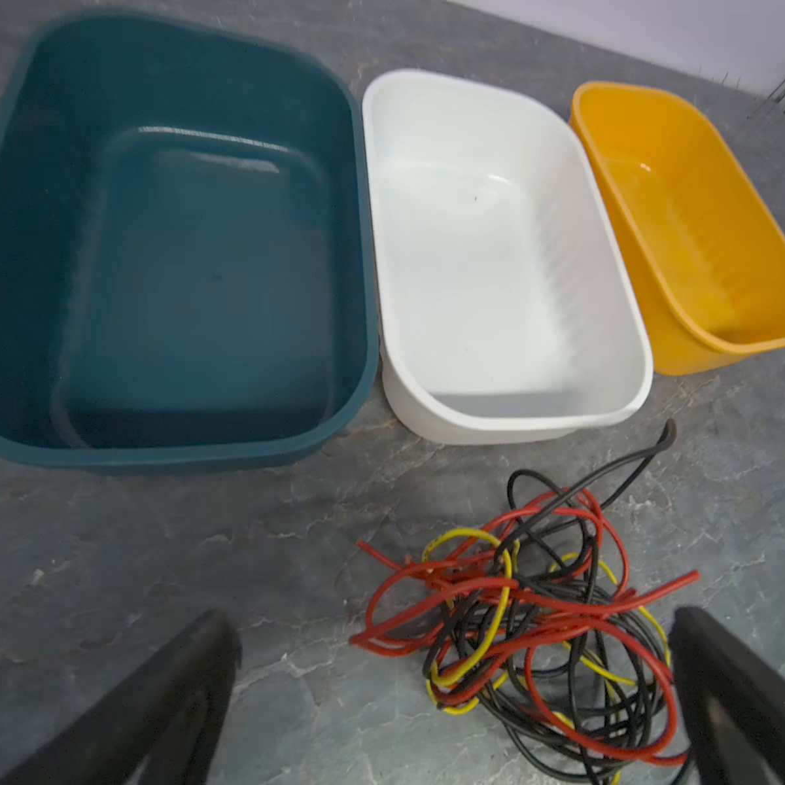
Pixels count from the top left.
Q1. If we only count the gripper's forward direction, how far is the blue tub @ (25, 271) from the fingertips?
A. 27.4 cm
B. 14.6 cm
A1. B

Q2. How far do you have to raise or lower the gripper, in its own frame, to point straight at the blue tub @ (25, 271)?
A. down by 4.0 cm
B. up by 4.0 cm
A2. B

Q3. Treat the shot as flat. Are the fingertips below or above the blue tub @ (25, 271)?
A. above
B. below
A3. B

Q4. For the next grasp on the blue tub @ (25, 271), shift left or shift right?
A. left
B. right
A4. A

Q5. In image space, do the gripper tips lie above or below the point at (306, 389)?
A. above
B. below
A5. B

